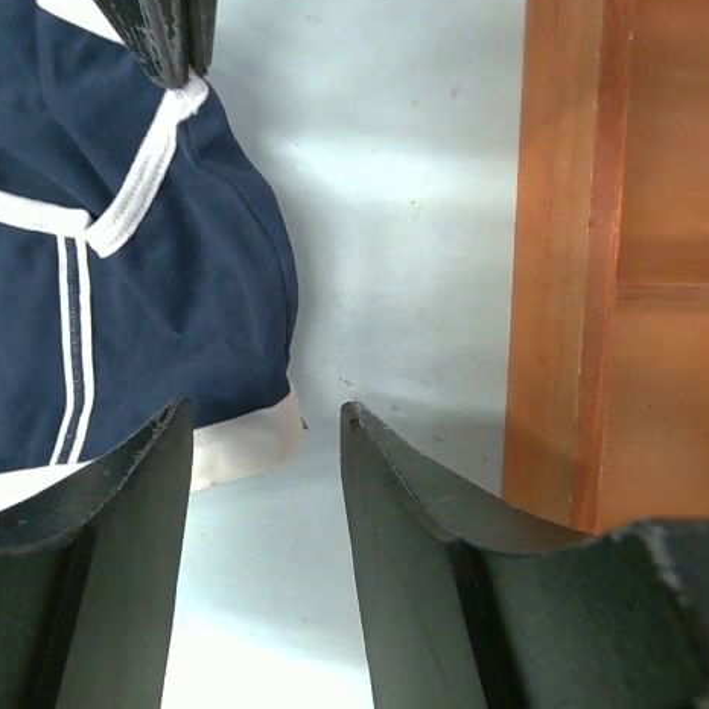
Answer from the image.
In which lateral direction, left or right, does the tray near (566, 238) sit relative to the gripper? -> right
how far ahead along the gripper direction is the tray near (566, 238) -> 2.4 cm
